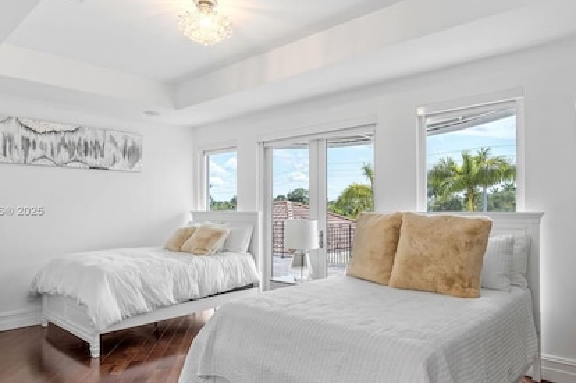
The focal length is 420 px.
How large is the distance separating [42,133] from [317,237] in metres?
3.03

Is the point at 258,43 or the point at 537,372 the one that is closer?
the point at 537,372

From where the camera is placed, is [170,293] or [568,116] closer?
[568,116]

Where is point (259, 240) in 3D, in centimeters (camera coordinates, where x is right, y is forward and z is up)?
(-32, 483, -57)

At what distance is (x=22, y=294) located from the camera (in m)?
4.27

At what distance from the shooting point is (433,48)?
2.85 meters

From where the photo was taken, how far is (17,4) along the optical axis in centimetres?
246

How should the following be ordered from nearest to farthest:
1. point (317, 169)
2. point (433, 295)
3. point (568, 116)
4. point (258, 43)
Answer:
point (433, 295)
point (568, 116)
point (258, 43)
point (317, 169)

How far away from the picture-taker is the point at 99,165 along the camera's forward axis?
4.89 m

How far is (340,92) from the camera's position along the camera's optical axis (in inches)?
157

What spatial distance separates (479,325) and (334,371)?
715mm

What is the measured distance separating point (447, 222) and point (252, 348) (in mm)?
1429

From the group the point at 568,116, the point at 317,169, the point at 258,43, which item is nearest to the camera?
the point at 568,116

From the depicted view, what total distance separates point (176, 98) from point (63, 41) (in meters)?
1.34

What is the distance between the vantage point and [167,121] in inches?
213

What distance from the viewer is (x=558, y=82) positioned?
277 cm

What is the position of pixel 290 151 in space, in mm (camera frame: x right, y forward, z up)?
(33, 4693, 441)

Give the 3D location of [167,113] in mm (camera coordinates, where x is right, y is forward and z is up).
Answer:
(-1363, 4910, 879)

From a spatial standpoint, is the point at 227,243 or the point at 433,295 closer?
the point at 433,295

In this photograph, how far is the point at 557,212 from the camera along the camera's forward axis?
8.99 feet

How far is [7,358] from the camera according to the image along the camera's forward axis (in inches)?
129

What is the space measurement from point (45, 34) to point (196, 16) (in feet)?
4.94

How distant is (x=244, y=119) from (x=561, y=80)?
3.29 m
